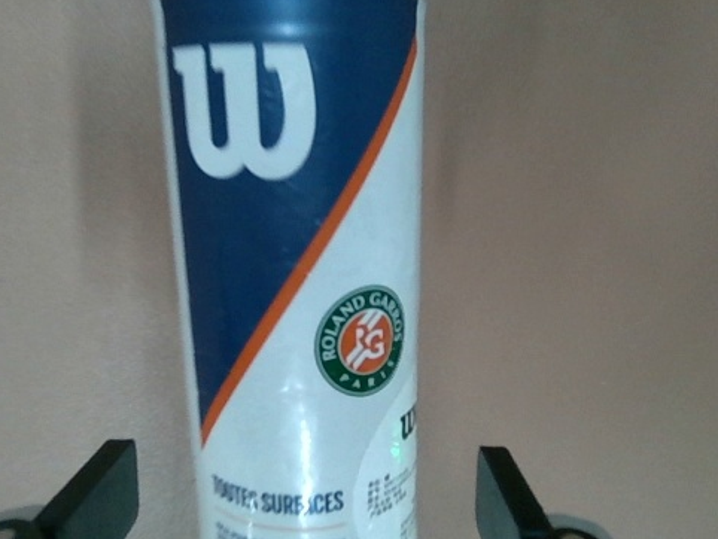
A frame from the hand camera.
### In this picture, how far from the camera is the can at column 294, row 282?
14.3 cm

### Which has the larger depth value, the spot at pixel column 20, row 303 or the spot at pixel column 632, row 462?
the spot at pixel column 632, row 462

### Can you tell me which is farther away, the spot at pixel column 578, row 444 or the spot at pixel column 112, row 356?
the spot at pixel column 578, row 444

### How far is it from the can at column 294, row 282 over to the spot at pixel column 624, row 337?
17.8 cm

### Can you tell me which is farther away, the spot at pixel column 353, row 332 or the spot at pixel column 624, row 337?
the spot at pixel column 624, row 337

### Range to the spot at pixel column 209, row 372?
15.7 cm

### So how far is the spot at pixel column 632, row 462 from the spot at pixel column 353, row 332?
19.7 cm

